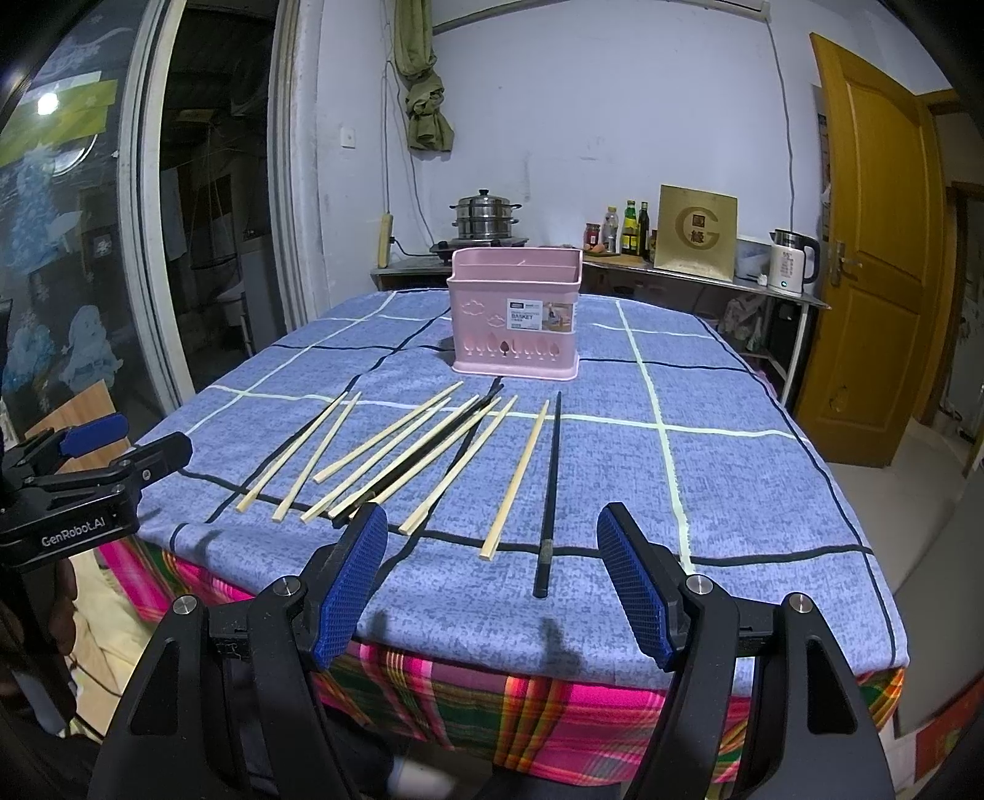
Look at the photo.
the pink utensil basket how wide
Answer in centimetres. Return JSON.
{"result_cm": 14}
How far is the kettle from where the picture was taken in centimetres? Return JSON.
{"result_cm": 96}
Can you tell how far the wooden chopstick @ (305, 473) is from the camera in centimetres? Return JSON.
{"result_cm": 28}
